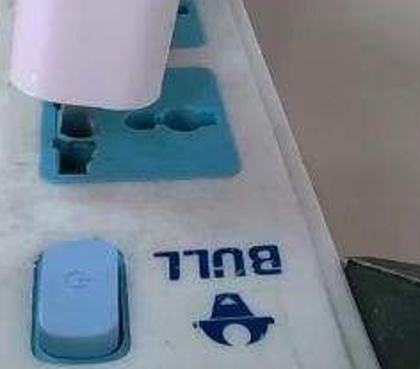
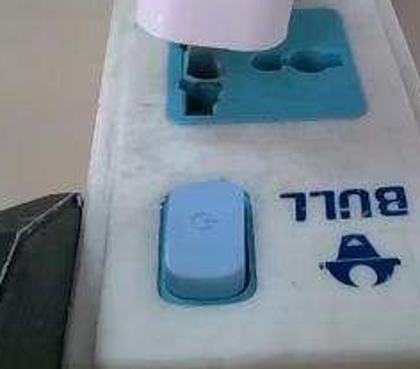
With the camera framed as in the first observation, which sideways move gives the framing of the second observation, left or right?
Left
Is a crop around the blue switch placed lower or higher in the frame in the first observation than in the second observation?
Lower
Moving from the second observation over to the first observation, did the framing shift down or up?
Up
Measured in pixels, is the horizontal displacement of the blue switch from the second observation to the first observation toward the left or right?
Left
